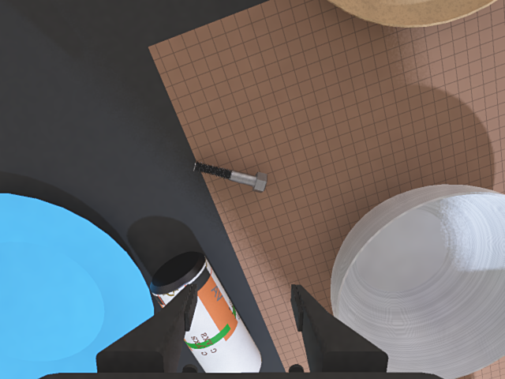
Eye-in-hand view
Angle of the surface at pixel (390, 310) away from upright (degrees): 47
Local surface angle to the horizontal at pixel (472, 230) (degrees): 45
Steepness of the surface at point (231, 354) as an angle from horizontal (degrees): 28
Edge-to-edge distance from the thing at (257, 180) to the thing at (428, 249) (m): 0.08
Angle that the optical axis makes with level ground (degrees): 70
